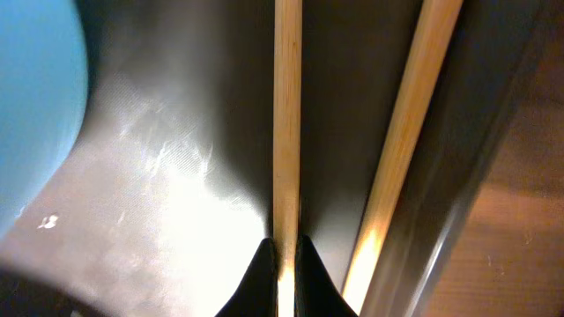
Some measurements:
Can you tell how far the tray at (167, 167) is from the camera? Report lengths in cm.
9
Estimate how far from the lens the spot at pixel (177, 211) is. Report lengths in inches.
4
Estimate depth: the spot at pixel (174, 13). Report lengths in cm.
7
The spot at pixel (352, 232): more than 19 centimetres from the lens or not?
Nope.
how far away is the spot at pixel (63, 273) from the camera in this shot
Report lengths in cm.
11
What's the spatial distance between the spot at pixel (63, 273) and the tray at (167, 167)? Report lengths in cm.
7
